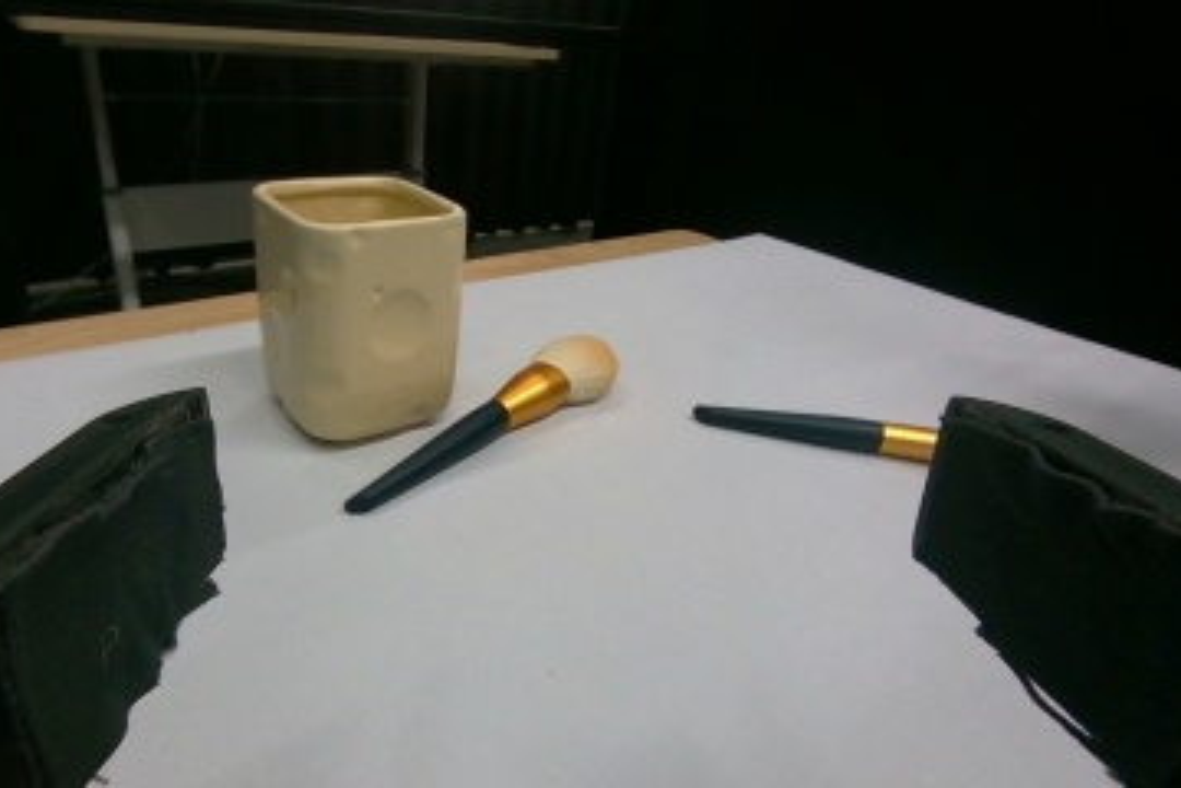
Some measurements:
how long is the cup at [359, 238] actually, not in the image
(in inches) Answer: Approx. 5.3 inches
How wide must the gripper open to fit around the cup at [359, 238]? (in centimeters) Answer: Approx. 9.6 centimeters
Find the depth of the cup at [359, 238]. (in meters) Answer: Approx. 0.296 meters
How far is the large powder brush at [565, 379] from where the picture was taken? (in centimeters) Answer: Approx. 38.9 centimeters
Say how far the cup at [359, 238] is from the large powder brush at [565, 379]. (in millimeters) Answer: Approx. 144 millimeters
